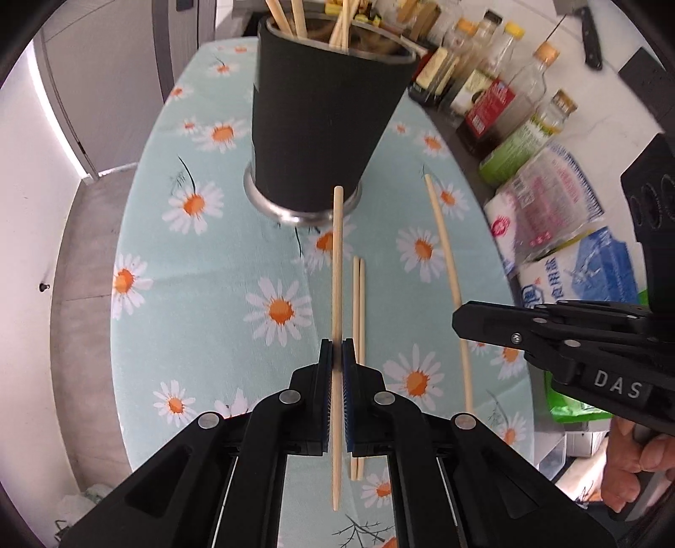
What distance is pixel (450,215) from the camera at, in inches? Tell me briefly.
Answer:
About 11.5 inches.
What distance is pixel (250,404) from the camera at, in inches? Tell me briefly.
Answer:
About 6.9 inches.
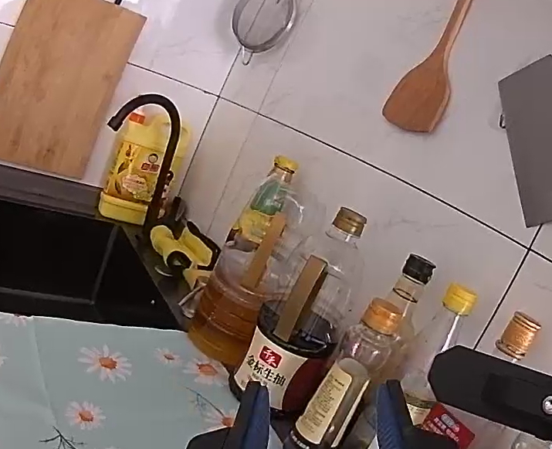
What distance is pixel (496,133) from the camera at, in inches? Tell me briefly.
Answer:
About 19.7 inches.
What distance is pixel (467,330) from the camera at, in inches? Tell me briefly.
Answer:
About 18.9 inches.
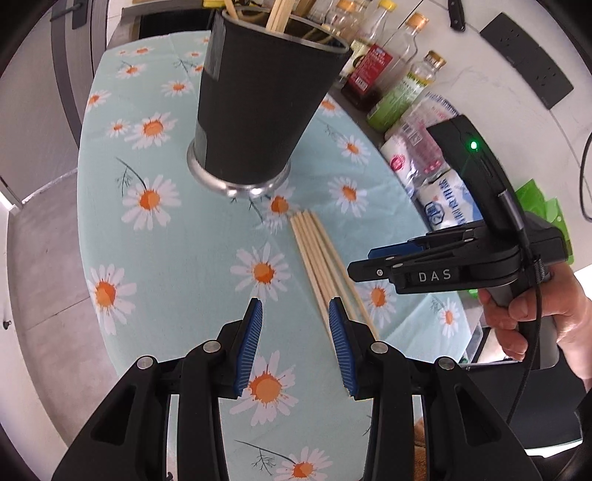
What distance is pixel (397,214) from the camera at, in inches? Tell me briefly.
Answer:
About 12.3 inches.
What distance is pixel (381,212) from the camera at, in inches? Tell me briefly.
Answer:
About 11.7 inches.
